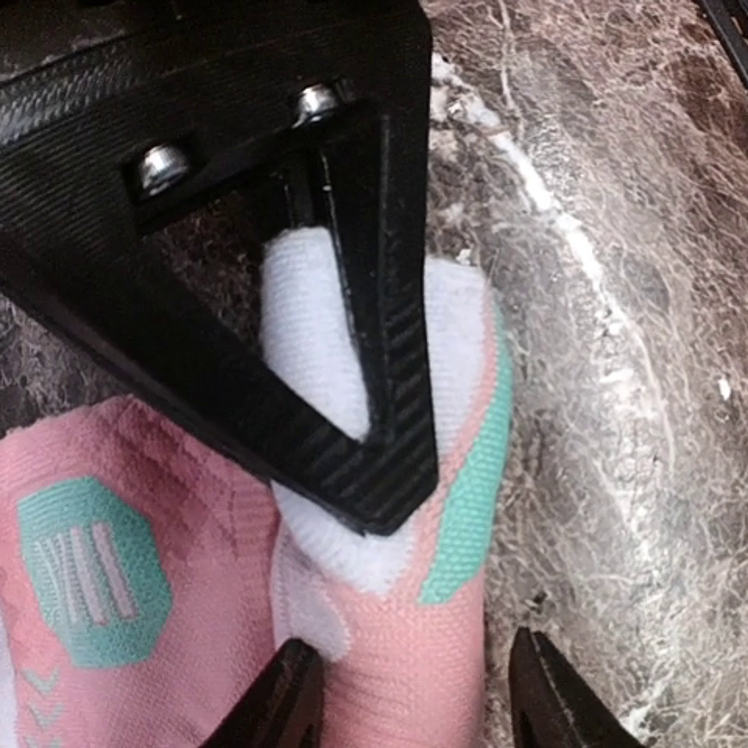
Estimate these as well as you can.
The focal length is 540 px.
### Tell me whether the sock at (388, 606) is above or below the gripper axis in the wrist view, and how far. Use millimeters. Tell me briefly.
19mm up relative to the gripper axis.

### Relative to the gripper, how far over to the left or right is the sock at (388, 606)? Use millimeters. Tell me briefly.
About 5mm to the left, I think.

